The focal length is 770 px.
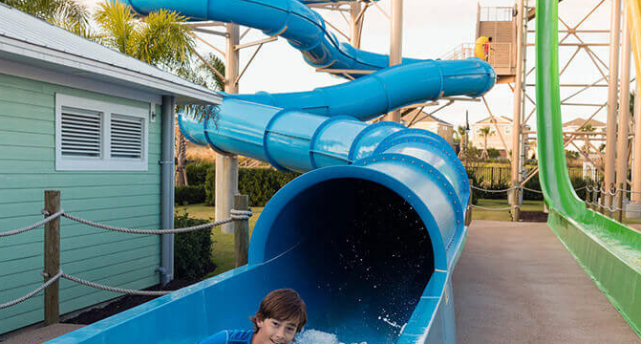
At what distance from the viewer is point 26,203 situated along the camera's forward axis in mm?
8026

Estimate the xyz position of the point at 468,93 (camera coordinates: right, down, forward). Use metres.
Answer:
(3.71, -1.96, 19.53)

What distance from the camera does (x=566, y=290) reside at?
31.8 ft

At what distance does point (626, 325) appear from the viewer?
25.3 ft

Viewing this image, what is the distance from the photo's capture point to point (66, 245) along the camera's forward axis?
854cm

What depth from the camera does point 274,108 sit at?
586 inches

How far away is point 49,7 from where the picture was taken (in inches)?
745

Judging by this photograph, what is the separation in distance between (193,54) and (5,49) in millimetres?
9771

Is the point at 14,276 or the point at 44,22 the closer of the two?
the point at 14,276

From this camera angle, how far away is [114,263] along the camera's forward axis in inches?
374

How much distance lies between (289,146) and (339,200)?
4.69 meters

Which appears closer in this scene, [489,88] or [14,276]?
[14,276]

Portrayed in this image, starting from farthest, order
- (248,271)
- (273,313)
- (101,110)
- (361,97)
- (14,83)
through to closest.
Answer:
1. (361,97)
2. (101,110)
3. (14,83)
4. (248,271)
5. (273,313)

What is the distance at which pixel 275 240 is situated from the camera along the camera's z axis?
754cm

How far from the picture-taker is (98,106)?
927cm

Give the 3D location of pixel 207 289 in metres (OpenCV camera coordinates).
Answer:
(-0.84, 0.87, 5.69)

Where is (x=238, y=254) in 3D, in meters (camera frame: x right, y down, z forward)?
(-0.95, 0.96, 8.94)

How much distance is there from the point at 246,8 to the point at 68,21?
5.24 metres

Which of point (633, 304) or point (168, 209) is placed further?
point (168, 209)

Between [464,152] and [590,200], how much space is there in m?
10.1

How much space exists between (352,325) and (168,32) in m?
8.04

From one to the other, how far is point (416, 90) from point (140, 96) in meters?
9.52

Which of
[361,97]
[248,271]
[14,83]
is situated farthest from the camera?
[361,97]
